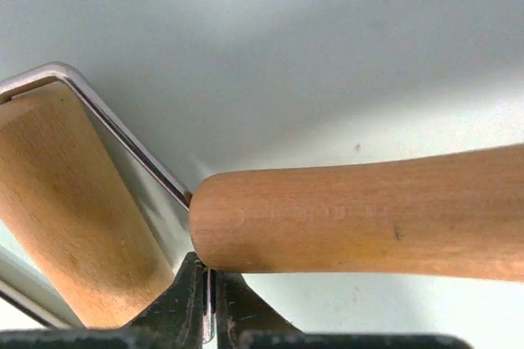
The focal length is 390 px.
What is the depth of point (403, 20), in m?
0.090
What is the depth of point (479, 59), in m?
0.090
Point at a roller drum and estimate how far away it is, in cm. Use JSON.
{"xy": [60, 200], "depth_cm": 11.4}
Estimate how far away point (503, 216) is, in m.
0.074
